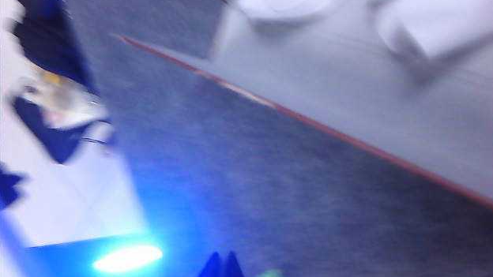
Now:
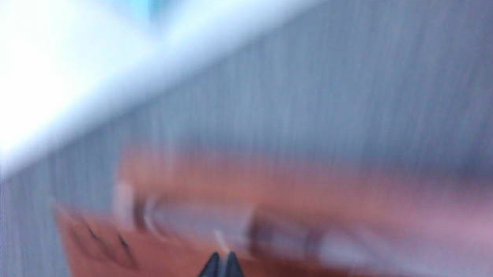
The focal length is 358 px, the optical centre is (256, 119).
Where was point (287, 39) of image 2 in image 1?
out of view
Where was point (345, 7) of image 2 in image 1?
out of view
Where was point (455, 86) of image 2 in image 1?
out of view
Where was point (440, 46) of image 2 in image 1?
out of view
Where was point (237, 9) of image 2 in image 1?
out of view
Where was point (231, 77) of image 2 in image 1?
out of view
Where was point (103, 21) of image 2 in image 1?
out of view
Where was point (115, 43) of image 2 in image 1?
out of view
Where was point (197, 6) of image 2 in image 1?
out of view
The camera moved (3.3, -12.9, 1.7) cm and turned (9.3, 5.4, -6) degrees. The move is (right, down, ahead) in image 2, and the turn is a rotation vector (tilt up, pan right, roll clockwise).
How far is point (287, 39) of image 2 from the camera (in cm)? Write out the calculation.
Match in image 1: out of view, so can't triangulate
Estimated depth ~ 19.2 cm
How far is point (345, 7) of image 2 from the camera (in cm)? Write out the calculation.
Match in image 1: out of view, so can't triangulate
Estimated depth ~ 18.5 cm
